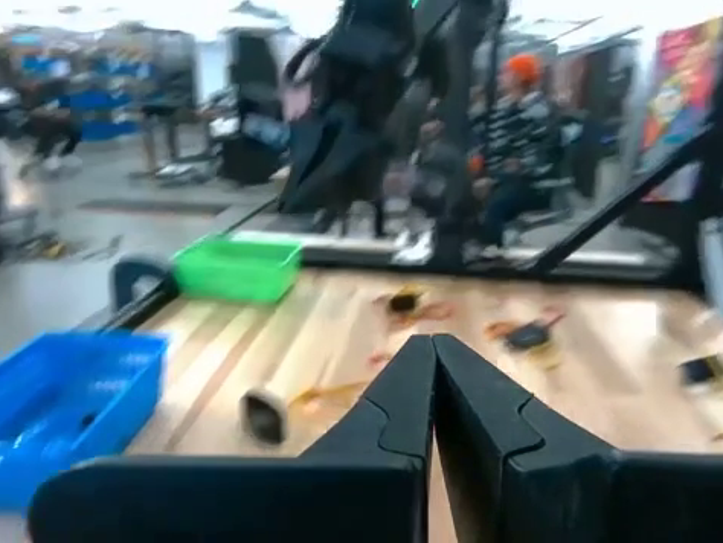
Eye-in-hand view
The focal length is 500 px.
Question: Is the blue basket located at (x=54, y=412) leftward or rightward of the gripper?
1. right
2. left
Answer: 2.

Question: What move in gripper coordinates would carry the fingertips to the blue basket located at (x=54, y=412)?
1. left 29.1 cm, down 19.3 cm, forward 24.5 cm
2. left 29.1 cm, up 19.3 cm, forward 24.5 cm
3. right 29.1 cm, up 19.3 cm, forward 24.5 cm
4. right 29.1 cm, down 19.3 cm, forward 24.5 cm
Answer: 1.

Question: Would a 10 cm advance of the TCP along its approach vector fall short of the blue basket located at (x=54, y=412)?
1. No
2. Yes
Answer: 2.

